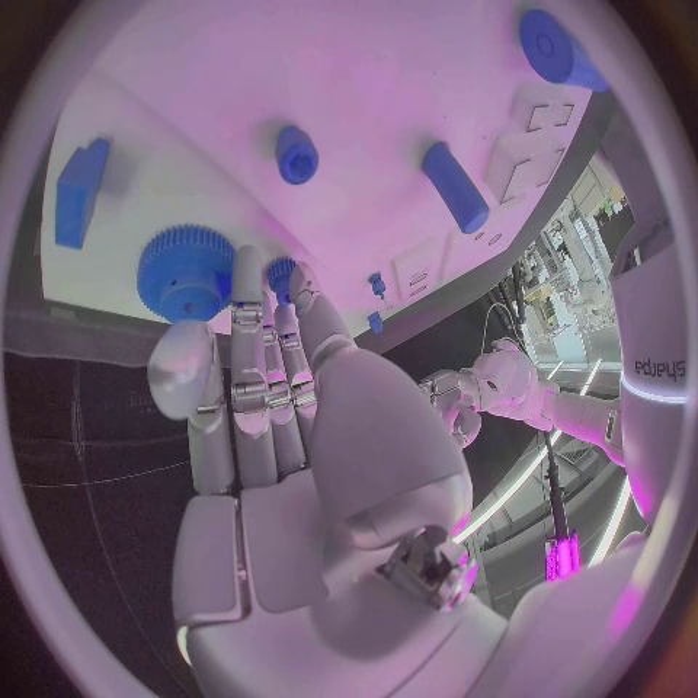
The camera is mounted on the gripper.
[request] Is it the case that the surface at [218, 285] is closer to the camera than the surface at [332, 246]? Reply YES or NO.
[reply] YES
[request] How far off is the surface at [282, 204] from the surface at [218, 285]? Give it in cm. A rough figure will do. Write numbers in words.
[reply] five centimetres
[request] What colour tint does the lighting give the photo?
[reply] Pinkish-purple
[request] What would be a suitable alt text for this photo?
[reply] A robotic hand reaches toward blue parts on a white work surface, seen through a round fisheye view.
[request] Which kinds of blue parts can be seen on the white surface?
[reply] Gears, cylinders, a block and small pieces
